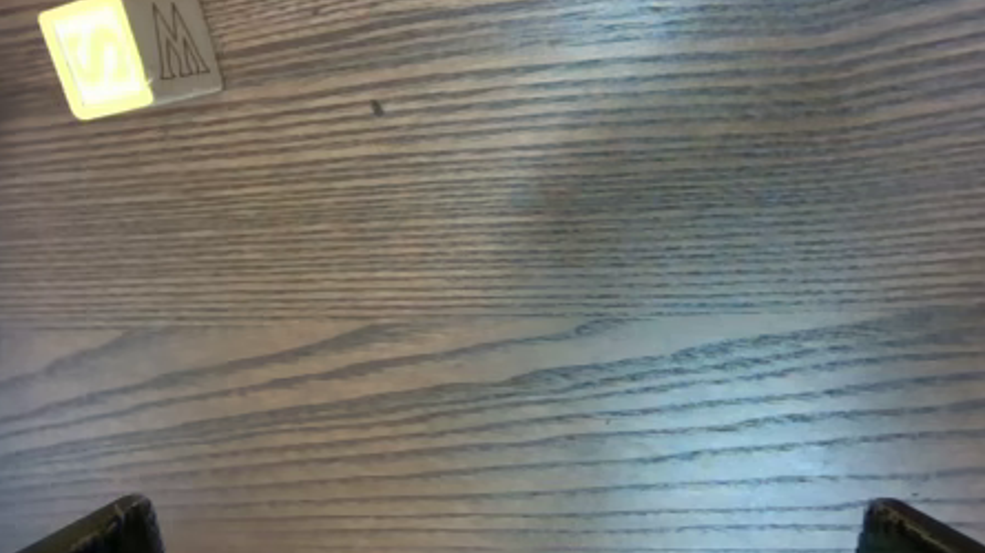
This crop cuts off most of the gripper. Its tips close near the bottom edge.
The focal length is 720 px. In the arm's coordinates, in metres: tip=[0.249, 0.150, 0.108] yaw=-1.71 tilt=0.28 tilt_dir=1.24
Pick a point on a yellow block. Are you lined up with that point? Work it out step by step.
Yellow block: at (102, 56)
Going straight down, the gripper lands at: (622, 249)
Offset right in the image ≈ -0.138 m
Offset up in the image ≈ 0.050 m
Image right, in the arm's axes = (cos(yaw), sin(yaw)) = (cos(-1.71), sin(-1.71)) = (-0.139, -0.990)
Image up, in the arm's axes = (-sin(yaw), cos(yaw)) = (0.990, -0.139)
Move = offset right * image right + offset up * image up = -0.138 * (-0.139, -0.990) + 0.050 * (0.990, -0.139) = (0.069, 0.130) m
Goal = tip + move = (0.249, 0.150) + (0.069, 0.130) = (0.318, 0.280) m
Length of the move = sqrt(0.069^2 + 0.130^2) = 0.147 m
Lined up (within 0.02 m)? 0.147 >= 0.02, so no
